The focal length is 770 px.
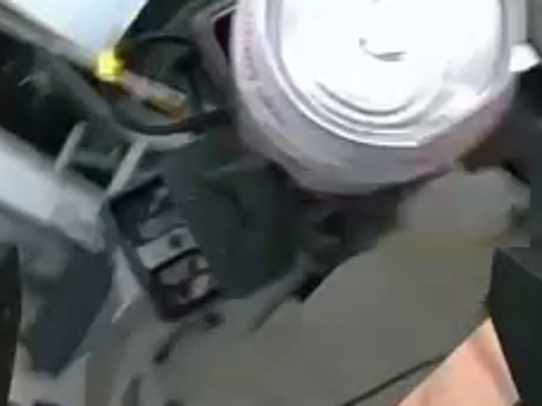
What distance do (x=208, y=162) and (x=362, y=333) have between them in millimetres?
2114

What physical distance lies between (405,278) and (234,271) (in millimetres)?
2069

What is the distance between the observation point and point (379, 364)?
221.2 centimetres

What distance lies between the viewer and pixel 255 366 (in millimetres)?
2694

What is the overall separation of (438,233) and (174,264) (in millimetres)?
2071

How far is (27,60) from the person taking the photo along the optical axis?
331.5 cm

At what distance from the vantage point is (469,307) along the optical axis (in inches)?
80.84

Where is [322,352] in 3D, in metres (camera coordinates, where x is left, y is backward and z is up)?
(-0.153, -2.453, -0.459)

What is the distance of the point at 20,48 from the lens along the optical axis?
3274 millimetres

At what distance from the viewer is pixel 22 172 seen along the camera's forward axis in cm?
344.9

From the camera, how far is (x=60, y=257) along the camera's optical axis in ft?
10.623

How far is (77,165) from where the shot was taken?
3436 millimetres

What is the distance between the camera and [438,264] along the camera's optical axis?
2.233m

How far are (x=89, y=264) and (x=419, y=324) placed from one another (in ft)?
4.996

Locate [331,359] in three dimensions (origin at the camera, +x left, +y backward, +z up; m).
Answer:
(-0.177, -2.388, -0.468)

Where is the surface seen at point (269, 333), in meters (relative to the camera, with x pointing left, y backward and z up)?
(0.010, -2.749, -0.452)
